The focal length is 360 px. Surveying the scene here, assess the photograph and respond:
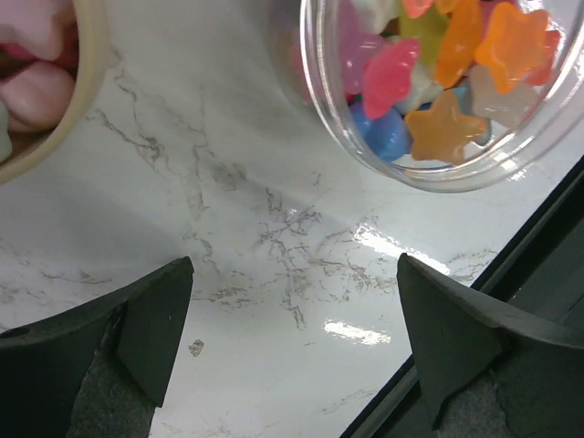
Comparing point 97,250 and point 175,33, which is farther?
point 97,250

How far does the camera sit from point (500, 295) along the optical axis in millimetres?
237

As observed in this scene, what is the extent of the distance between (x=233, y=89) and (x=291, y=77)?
0.073ft

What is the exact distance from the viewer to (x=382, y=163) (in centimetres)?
9.2

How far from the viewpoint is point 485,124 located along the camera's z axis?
0.101 metres

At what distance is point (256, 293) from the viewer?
0.175 metres

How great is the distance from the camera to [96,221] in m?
0.136

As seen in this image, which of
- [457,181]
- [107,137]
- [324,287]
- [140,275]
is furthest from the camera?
[324,287]

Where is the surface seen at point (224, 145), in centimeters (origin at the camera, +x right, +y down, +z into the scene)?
(-2.8, -2.9, 13.7)

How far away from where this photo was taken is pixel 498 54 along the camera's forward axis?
93mm

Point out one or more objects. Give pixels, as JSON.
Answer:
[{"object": "tan tray", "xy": [87, 101]}, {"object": "jar", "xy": [319, 101]}]

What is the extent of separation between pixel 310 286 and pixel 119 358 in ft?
0.353

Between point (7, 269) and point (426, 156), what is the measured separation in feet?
0.512

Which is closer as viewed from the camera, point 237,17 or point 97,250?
point 237,17

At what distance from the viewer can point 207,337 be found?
18.0cm

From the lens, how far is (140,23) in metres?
0.111

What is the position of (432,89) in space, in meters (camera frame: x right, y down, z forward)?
(0.039, -0.038, 0.104)
